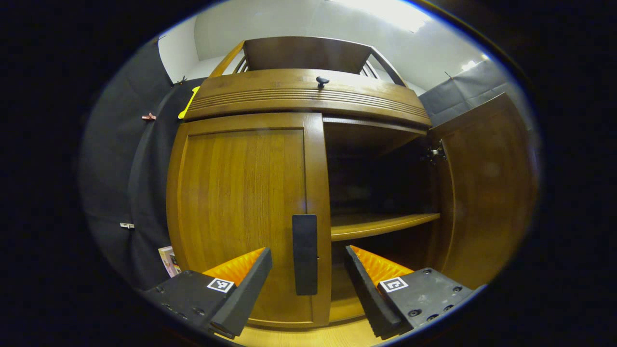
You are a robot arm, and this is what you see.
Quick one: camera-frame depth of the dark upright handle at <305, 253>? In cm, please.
15.7 cm
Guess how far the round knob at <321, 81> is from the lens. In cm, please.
23.7 cm
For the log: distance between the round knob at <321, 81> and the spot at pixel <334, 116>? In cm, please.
8.5 cm
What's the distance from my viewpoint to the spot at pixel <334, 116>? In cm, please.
24.9 cm
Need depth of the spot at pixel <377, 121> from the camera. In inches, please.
10.2 in
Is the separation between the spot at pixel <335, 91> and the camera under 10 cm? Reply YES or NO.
NO
